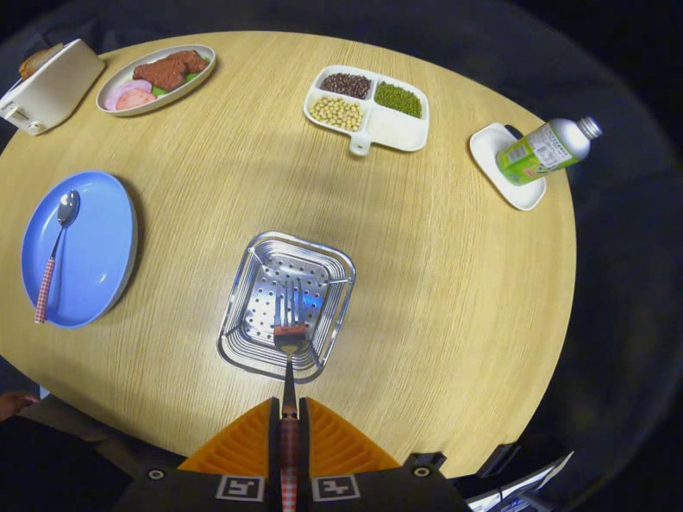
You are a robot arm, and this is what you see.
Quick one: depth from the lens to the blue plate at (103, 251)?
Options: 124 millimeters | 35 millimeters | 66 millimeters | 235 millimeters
235 millimeters

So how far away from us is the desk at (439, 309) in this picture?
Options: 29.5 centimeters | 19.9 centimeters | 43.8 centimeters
29.5 centimeters

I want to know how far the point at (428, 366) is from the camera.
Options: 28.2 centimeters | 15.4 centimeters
28.2 centimeters

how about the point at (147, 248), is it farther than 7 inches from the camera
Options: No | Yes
Yes

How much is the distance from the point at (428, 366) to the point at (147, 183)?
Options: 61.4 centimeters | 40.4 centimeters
40.4 centimeters

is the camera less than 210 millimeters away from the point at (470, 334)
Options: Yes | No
No

